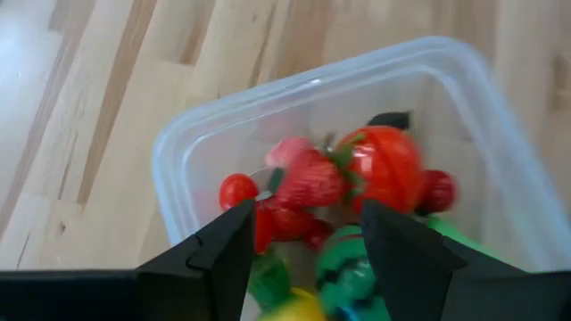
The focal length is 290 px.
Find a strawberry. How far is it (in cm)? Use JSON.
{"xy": [312, 186], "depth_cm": 14.4}
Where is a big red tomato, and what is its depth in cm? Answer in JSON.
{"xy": [385, 161], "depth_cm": 14.6}
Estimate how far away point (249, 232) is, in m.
0.09
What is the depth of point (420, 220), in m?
0.16
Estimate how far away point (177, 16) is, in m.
0.22
